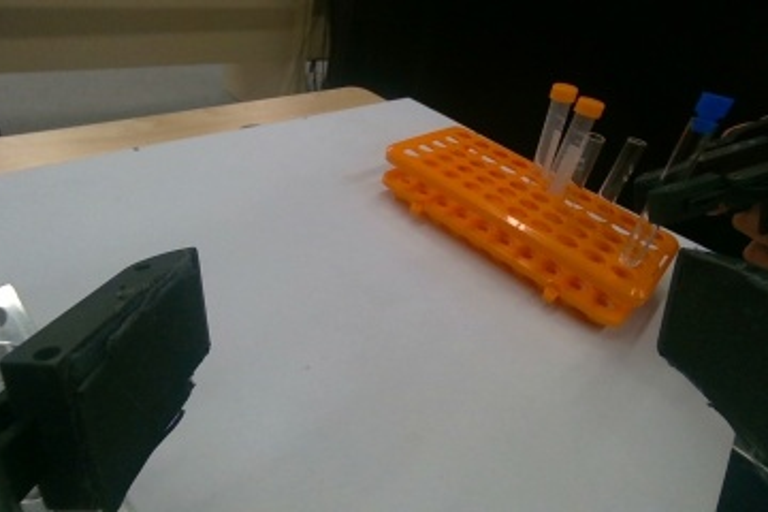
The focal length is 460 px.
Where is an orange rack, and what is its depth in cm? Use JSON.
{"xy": [470, 186], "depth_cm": 39.8}
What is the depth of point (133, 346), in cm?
6.7
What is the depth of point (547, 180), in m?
0.417
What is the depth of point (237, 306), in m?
0.300
